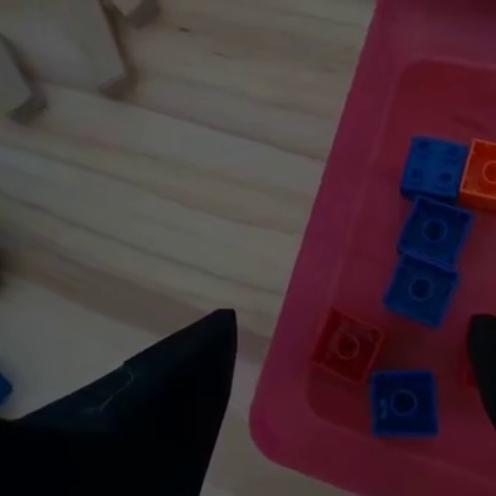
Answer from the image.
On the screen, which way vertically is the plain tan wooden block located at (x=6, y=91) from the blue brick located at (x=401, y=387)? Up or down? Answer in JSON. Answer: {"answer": "up"}
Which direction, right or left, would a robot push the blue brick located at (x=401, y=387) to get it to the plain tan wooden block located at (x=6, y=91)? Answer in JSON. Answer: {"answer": "left"}
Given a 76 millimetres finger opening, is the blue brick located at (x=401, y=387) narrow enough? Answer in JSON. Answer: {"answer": true}
